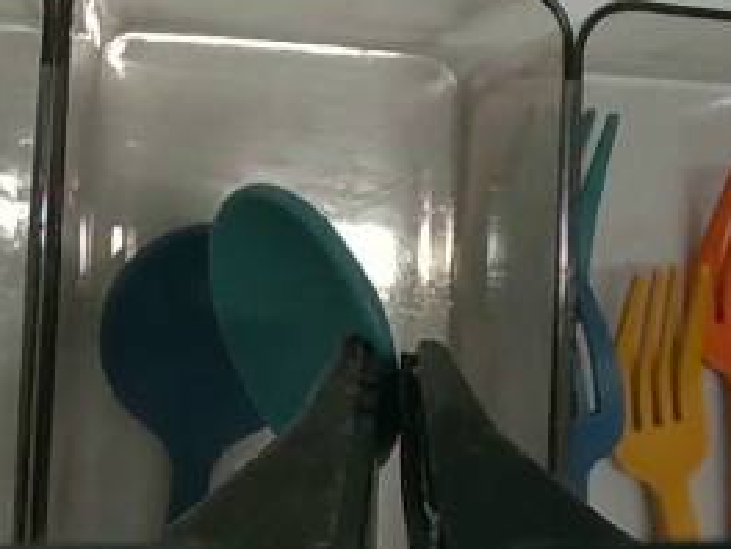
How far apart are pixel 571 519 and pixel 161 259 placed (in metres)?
0.119

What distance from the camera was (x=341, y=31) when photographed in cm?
21.1

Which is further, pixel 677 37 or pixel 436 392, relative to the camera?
pixel 677 37

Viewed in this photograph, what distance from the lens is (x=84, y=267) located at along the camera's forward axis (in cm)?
20.9

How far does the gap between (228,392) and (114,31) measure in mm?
72

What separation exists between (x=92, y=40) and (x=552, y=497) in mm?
146

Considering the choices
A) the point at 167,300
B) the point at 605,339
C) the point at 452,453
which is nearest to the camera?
the point at 452,453

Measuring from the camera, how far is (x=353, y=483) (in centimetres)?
9.9

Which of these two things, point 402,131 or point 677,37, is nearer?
point 677,37

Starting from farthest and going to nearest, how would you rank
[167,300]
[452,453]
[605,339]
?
1. [605,339]
2. [167,300]
3. [452,453]

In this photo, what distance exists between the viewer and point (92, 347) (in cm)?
20.9

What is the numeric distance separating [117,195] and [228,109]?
2.7 cm

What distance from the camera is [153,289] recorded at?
0.635 feet

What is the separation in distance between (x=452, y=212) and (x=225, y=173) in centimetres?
4.6

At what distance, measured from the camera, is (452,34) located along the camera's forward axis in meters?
0.209

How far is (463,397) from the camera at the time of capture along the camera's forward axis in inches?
4.60

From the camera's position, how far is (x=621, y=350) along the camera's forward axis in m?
0.225

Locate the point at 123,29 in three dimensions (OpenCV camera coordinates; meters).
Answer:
(-0.046, -0.047, 0.207)

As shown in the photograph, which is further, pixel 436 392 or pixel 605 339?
pixel 605 339

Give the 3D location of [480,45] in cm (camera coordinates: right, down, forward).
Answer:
(2.3, -4.5, 21.1)

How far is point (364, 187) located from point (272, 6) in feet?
0.137

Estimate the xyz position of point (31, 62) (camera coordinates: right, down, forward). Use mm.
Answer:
(-63, -40, 206)

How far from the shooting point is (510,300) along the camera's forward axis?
8.70 inches
